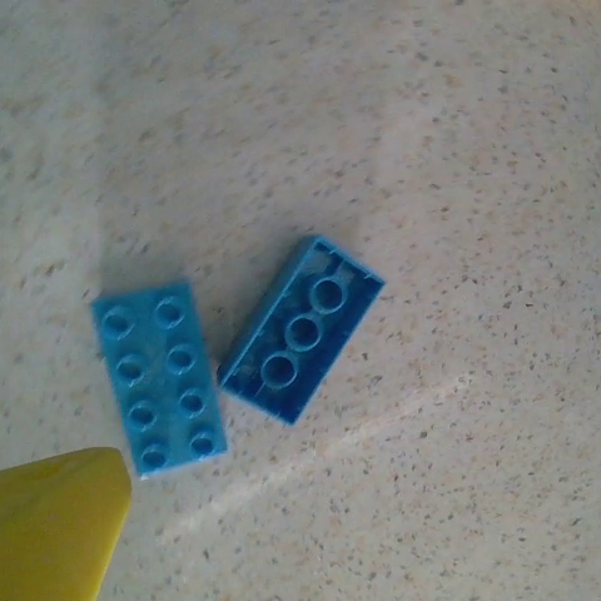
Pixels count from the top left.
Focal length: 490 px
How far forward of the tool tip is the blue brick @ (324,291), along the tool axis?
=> 3.6 inches
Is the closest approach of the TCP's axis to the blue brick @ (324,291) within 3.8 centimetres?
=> yes
